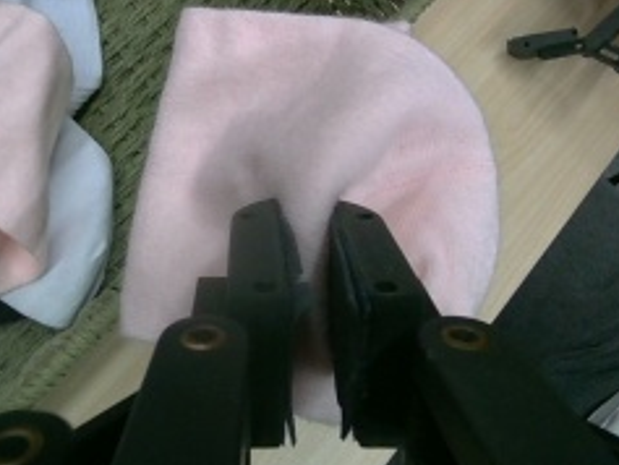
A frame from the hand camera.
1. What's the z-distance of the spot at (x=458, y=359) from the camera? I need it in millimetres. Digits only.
69
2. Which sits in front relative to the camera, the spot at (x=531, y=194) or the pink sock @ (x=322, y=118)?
pink sock @ (x=322, y=118)
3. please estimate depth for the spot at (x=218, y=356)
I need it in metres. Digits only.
0.067
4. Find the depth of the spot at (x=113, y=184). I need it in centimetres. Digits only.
27.1
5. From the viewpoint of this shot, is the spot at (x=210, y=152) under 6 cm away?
Nope
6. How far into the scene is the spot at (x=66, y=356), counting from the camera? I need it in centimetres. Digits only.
18.7
